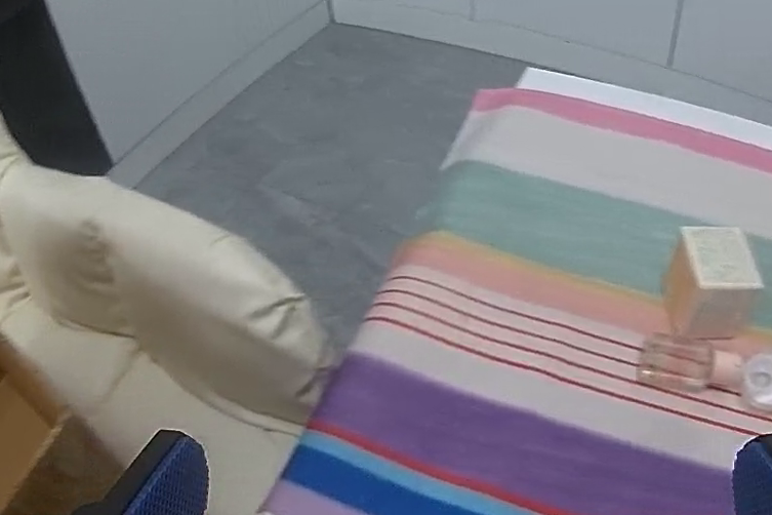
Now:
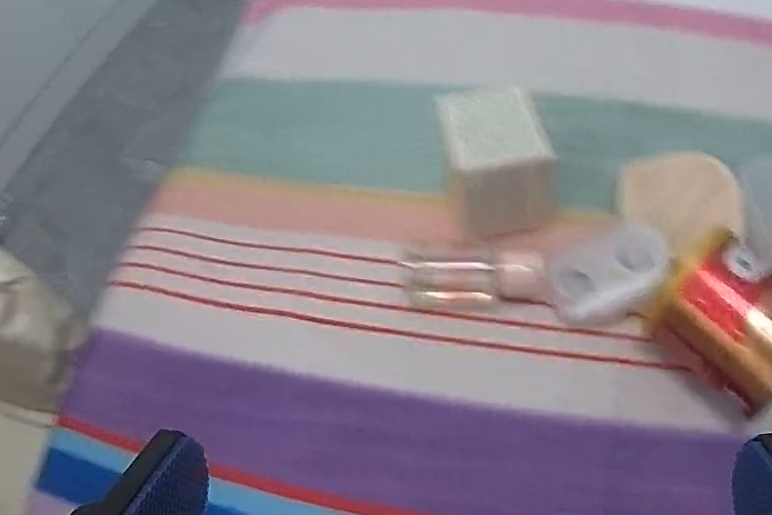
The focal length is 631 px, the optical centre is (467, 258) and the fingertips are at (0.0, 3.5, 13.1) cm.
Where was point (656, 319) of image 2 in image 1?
out of view
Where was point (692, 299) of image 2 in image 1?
out of view
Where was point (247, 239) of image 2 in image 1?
[503, 304]
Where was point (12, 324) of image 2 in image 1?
[285, 336]
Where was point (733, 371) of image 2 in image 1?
out of view
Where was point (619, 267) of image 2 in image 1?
out of view
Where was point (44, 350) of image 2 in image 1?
[309, 364]
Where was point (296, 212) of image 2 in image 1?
[545, 291]
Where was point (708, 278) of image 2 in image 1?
out of view
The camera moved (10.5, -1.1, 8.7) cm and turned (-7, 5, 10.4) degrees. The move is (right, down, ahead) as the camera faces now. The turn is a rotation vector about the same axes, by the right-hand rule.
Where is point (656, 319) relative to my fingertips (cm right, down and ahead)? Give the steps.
In image 1: out of view, so can't triangulate
Depth ≈ 24.3 cm
Right of the camera ≈ 7.5 cm
Down from the camera ≈ 2.4 cm
From the fingertips = (right, down, depth) - fingertips = (7.5, 2.4, 24.3) - (0.0, 3.5, 13.1) = (7.5, -1.1, 11.2) cm
Between the fingers? no
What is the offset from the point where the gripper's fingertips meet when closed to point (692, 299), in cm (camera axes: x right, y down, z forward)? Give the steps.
In image 1: out of view, so can't triangulate
Depth ≈ 22.9 cm
Right of the camera ≈ 8.6 cm
Down from the camera ≈ 1.5 cm
From the fingertips = (right, down, depth) - fingertips = (8.6, 1.5, 22.9) - (0.0, 3.5, 13.1) = (8.6, -2.0, 9.8) cm
Between the fingers? no
